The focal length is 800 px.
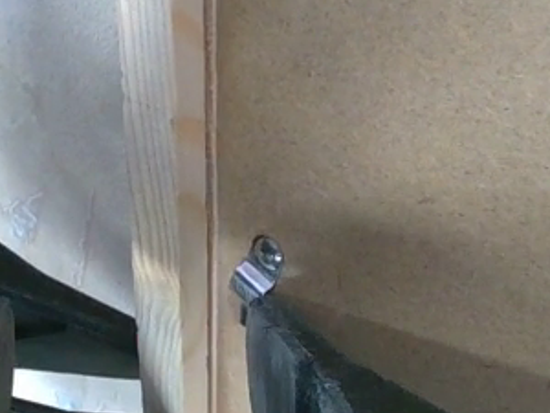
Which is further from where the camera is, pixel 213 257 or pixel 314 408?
pixel 213 257

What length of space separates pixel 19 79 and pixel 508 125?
0.136 meters

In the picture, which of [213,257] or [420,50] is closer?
[420,50]

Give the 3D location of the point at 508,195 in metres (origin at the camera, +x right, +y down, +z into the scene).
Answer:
(0.031, -0.001, 0.114)

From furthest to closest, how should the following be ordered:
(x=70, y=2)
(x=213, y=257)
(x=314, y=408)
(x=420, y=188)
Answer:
(x=70, y=2), (x=213, y=257), (x=420, y=188), (x=314, y=408)

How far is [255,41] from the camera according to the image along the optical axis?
0.131 m

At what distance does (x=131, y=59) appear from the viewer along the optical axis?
0.137 m

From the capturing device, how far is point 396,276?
13.1cm

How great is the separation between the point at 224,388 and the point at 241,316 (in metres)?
0.023

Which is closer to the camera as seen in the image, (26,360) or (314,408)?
(314,408)

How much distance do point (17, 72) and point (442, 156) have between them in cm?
12.7

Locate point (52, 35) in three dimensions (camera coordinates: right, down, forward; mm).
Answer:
(-53, -41, 186)

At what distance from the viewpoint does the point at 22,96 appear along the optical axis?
0.671ft

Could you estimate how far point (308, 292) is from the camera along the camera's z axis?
0.471 feet

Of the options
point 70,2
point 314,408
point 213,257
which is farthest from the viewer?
point 70,2

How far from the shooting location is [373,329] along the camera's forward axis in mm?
137

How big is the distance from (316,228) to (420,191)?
0.072 feet

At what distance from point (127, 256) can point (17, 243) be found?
5.8cm

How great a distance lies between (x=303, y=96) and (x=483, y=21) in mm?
31

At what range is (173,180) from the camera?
142 mm

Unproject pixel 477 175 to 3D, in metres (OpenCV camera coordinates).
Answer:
(0.027, -0.004, 0.116)

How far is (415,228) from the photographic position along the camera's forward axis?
0.125 metres

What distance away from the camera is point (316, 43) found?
0.407 ft
